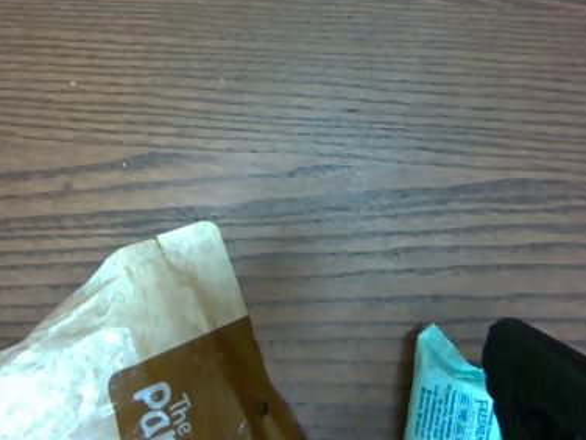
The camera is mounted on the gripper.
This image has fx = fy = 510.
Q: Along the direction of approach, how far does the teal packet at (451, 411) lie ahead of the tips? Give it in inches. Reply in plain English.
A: The axial distance from the jaws to the teal packet at (451, 411) is 2.1 inches.
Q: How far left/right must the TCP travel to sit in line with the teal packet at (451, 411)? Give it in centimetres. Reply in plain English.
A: Lining my fingers up with the teal packet at (451, 411) takes a sideways move of 7.4 centimetres to the right.
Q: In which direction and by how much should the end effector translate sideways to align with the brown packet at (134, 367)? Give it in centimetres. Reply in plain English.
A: The horizontal offset in the image from the tool tip to the brown packet at (134, 367) is 4.1 centimetres to the left.
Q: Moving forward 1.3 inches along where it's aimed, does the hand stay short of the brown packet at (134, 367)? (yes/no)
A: Yes
